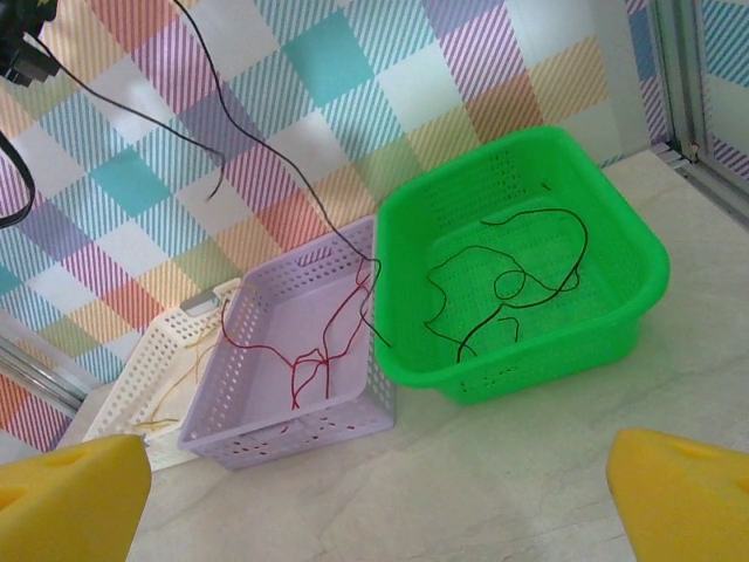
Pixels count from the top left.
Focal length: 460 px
is the green basket @ (536, 170) over 60 cm wide
Answer yes or no.
Answer: no
In the actual world, the white basket @ (162, 357) is how far from the green basket @ (536, 170) (cm)? Digits only.
Answer: 69.1
Estimate the camera's range to the white basket @ (162, 357). (Unit: cm) Digits only.
Answer: 81.6
